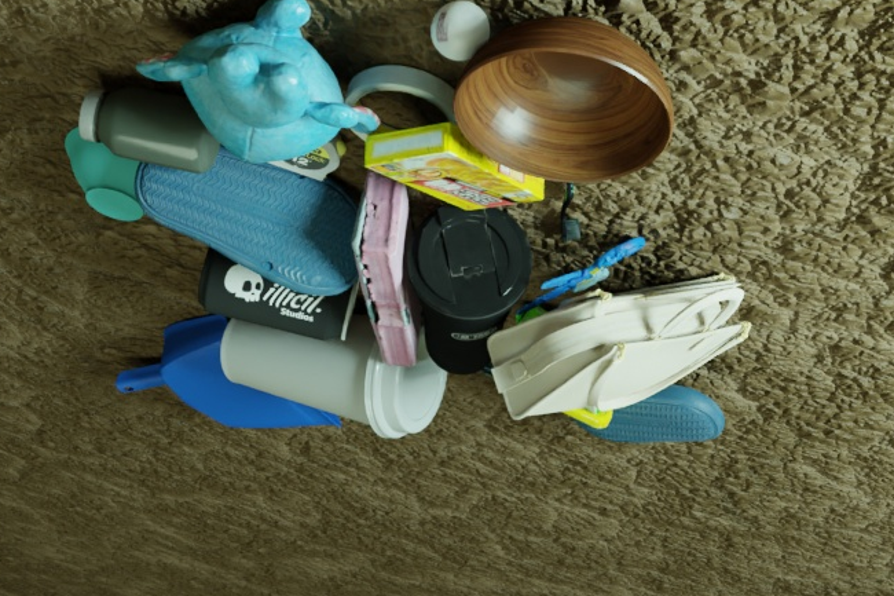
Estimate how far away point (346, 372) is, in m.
1.253
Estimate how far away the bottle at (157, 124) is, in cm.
103.6
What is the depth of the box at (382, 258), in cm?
113.3
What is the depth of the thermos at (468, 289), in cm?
115.1
